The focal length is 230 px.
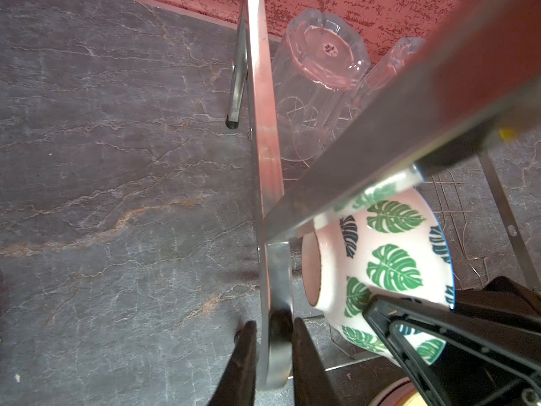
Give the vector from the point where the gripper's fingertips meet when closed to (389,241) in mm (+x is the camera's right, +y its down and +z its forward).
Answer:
(64, -31, 29)

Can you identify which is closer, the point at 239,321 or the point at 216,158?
the point at 239,321

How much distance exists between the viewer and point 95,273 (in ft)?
0.679

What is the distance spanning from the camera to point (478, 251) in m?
0.346

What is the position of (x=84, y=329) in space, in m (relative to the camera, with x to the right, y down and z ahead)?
(-0.156, 0.099, 0.194)

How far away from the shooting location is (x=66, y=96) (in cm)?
24.2

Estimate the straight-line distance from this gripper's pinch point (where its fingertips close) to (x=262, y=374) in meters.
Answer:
0.019

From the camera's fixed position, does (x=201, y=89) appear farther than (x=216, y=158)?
Yes

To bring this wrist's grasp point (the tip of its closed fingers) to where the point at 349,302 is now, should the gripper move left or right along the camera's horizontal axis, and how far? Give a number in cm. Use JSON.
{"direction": "right", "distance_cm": 4.5}

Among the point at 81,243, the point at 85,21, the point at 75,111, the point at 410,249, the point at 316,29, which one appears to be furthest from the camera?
the point at 85,21

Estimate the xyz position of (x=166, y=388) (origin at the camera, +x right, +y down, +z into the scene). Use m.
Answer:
(-0.089, 0.149, 0.198)

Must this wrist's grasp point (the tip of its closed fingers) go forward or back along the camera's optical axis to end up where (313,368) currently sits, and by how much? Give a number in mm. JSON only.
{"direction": "back", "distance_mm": 26}

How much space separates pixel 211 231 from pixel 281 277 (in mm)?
162

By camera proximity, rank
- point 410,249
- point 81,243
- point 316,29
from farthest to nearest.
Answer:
point 81,243 > point 316,29 > point 410,249

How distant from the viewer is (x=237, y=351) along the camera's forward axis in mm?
77

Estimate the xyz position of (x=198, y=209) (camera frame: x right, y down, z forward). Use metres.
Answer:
(-0.077, 0.007, 0.248)

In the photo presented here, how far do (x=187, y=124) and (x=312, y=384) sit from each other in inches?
10.67

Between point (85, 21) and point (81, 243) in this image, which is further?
point (85, 21)

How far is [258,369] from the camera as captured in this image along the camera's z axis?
0.327 feet

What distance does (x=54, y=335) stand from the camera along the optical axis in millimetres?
188

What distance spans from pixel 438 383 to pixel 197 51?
1.245ft

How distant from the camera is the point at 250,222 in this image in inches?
10.21

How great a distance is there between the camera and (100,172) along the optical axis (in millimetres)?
231

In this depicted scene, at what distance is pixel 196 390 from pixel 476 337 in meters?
0.212

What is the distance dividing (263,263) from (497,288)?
148mm

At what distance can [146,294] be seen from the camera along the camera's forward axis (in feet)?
0.700

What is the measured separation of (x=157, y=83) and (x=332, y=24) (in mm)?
210
